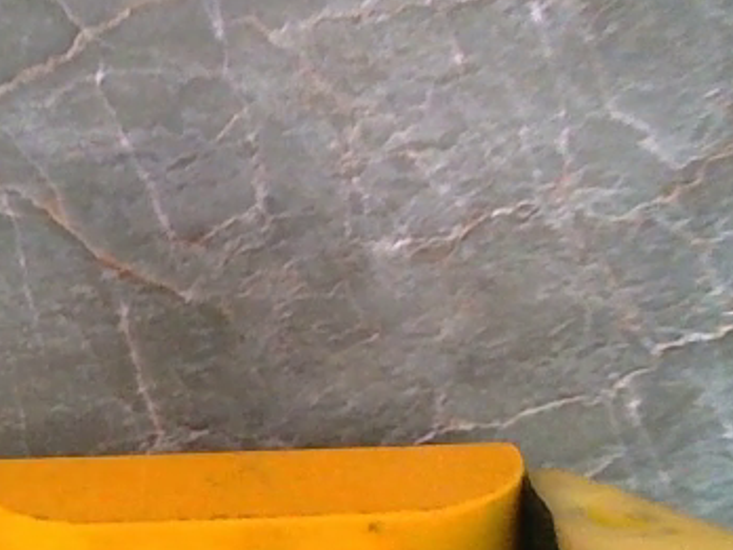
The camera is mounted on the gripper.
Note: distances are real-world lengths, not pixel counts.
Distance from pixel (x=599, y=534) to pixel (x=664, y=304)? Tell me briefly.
Around 4.7cm.
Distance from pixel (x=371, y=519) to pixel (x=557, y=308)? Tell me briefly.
Around 4.5cm.
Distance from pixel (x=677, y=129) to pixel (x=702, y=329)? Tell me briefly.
Around 2.7cm.
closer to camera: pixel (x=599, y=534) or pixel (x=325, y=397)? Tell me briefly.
Pixel (x=599, y=534).
